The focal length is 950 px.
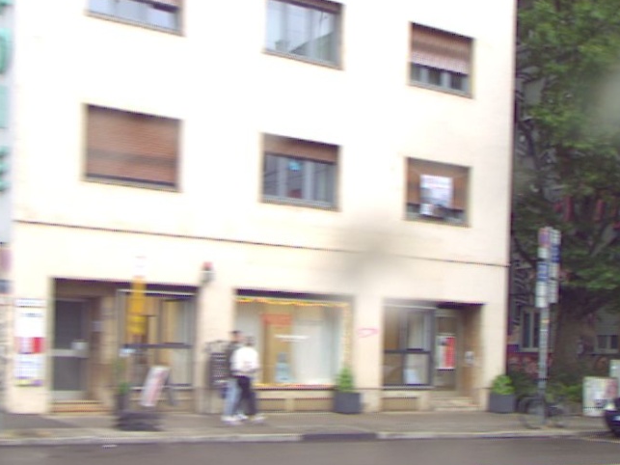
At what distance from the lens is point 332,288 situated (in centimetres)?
2297

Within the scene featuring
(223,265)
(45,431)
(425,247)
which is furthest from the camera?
(425,247)

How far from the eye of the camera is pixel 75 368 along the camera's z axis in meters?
20.2

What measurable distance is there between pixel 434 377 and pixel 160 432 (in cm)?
1262

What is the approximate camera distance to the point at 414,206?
2508 centimetres

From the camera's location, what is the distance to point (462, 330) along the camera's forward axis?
86.5ft

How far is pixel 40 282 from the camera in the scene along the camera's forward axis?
1846 cm

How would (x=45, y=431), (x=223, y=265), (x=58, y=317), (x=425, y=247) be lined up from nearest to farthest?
1. (x=45, y=431)
2. (x=58, y=317)
3. (x=223, y=265)
4. (x=425, y=247)

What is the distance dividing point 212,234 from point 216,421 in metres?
4.47

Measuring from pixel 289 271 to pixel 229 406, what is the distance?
4.55 m

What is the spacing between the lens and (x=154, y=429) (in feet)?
53.6

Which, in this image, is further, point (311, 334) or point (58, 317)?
point (311, 334)

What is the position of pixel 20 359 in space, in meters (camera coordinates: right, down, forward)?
(-5.70, 2.35, 18.05)

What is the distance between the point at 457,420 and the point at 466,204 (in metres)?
6.64

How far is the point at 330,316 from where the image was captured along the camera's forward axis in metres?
23.7

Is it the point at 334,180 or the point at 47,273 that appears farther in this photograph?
the point at 334,180

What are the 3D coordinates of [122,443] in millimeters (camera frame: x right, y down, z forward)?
(-3027, 3262, 14917)

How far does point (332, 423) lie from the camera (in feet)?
62.7

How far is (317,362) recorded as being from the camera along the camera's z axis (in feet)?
77.0

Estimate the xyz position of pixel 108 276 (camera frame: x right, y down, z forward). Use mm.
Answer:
(-4178, 847, 19391)

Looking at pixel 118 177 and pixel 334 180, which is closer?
pixel 118 177

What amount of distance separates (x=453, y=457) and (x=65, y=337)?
9358 mm

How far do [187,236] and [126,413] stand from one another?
513 centimetres
